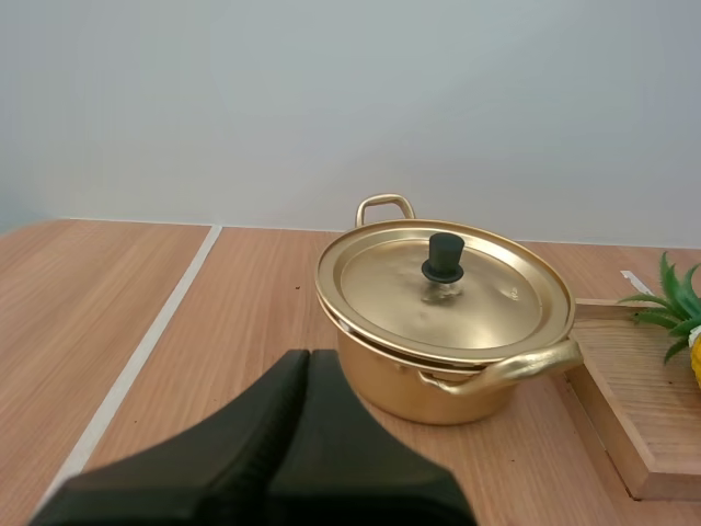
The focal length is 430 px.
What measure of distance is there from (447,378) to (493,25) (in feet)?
1.08

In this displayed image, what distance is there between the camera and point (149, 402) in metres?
0.28

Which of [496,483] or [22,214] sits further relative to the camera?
[22,214]

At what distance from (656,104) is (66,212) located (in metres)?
0.65

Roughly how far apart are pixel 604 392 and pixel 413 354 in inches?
5.69

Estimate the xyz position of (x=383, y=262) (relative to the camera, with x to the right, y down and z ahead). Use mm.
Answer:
(18, 2, 304)

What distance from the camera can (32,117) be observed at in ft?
1.42

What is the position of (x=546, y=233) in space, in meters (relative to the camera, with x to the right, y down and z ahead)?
(0.222, -0.031, 0.501)

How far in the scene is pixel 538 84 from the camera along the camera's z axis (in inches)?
16.33

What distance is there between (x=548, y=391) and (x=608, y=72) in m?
0.31

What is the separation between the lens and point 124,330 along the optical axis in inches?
13.37

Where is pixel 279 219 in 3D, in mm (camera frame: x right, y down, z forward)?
(-91, -47, 495)

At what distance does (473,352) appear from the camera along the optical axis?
0.22 meters

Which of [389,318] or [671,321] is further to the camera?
[671,321]

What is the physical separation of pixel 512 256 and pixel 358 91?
0.22 meters

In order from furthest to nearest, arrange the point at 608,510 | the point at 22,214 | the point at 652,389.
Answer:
the point at 22,214
the point at 652,389
the point at 608,510

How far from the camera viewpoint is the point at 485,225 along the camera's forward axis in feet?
1.63

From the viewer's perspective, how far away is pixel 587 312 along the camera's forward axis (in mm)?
362

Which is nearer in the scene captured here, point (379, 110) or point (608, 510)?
point (608, 510)

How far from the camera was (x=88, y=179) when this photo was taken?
18.49 inches

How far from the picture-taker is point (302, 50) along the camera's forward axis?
40.0 centimetres

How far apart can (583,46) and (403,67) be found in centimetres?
16.9

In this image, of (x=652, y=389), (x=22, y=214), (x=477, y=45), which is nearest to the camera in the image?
(x=652, y=389)
